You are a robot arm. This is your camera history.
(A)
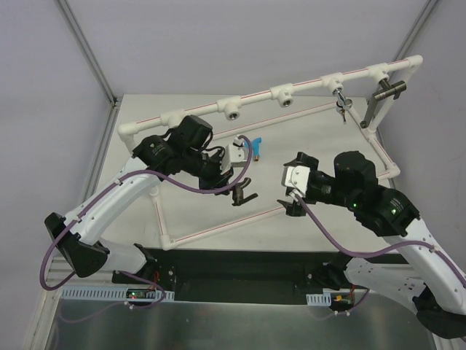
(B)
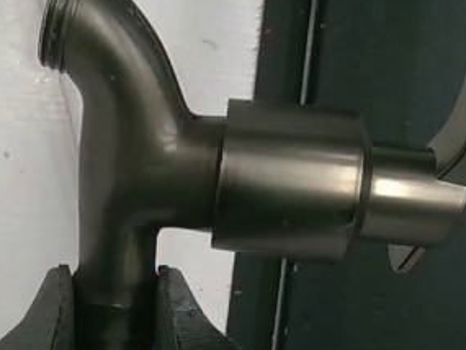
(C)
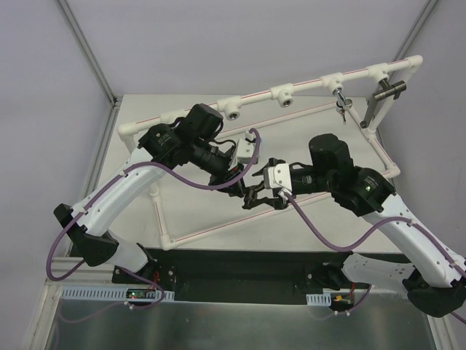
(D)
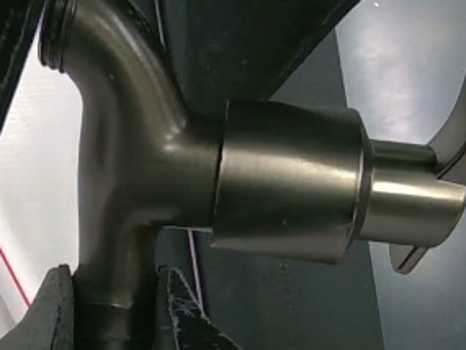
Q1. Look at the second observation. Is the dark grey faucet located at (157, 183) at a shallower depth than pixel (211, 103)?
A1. Yes.

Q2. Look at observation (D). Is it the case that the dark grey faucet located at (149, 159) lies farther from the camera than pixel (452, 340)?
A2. No.

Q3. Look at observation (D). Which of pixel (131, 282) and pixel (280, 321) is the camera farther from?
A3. Pixel (280, 321).

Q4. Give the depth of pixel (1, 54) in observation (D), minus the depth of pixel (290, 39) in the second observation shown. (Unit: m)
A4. -0.321m.

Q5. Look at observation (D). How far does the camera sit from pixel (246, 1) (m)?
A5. 0.133m.

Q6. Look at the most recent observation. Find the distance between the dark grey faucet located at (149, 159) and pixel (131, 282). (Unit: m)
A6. 0.026m.

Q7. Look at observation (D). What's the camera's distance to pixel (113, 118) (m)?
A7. 0.115m.

